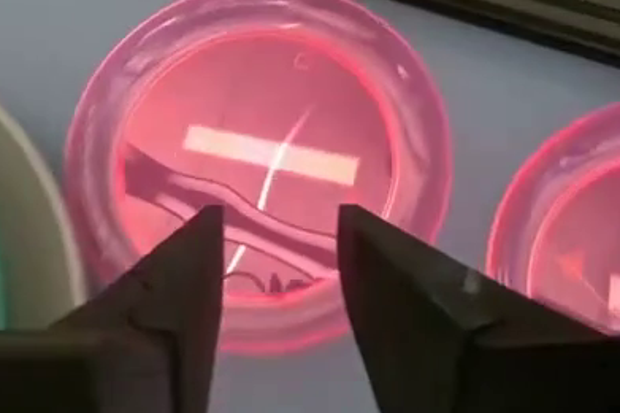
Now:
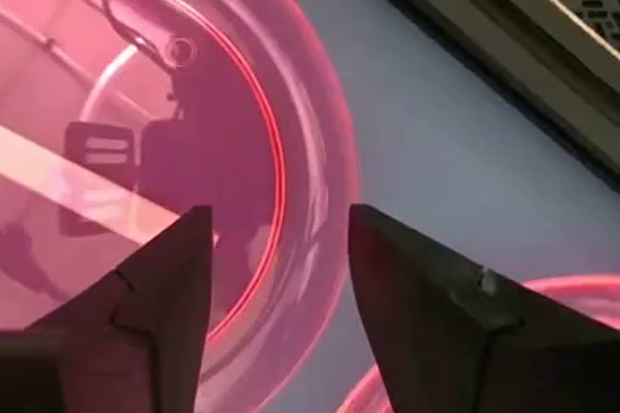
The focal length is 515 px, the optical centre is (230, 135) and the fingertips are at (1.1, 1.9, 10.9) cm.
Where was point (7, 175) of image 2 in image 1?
[212, 153]
